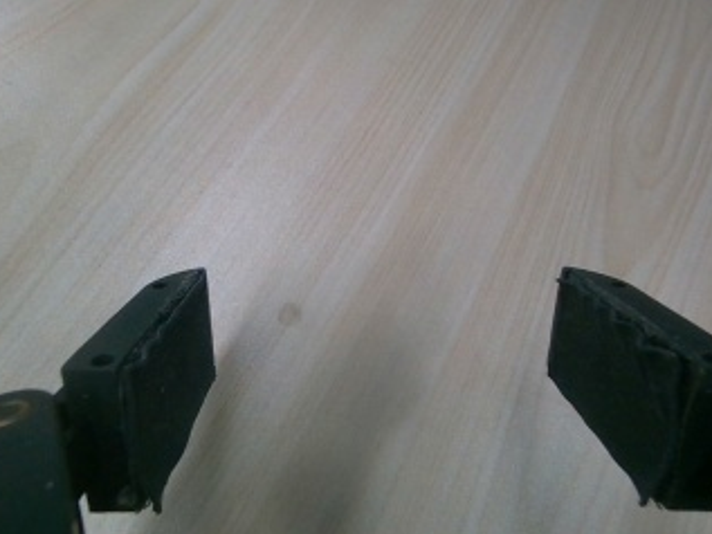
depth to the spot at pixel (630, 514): 12.8 centimetres
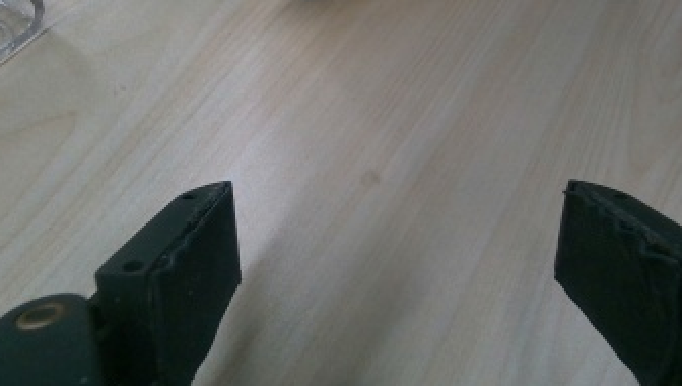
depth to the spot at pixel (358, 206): 13.8 centimetres
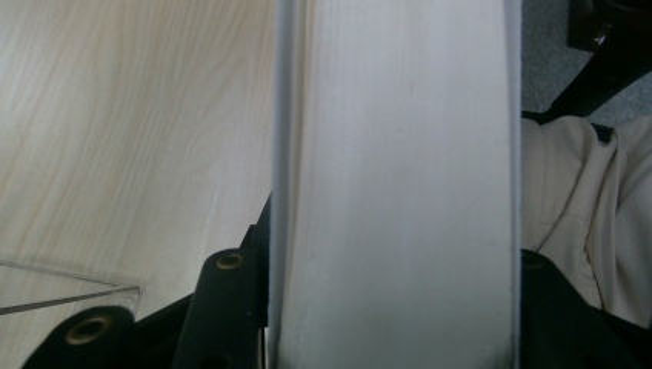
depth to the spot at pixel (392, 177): 6.6 centimetres
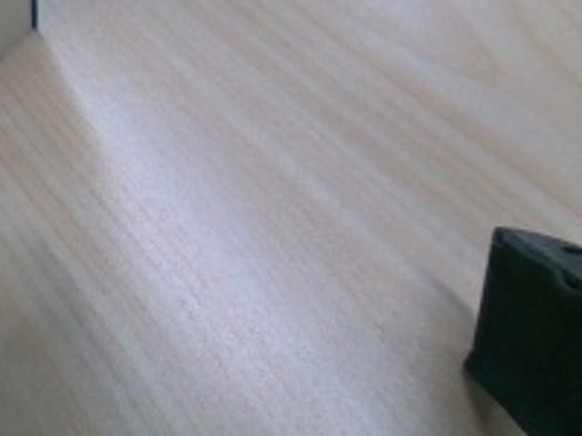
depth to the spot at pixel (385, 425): 10.1 centimetres
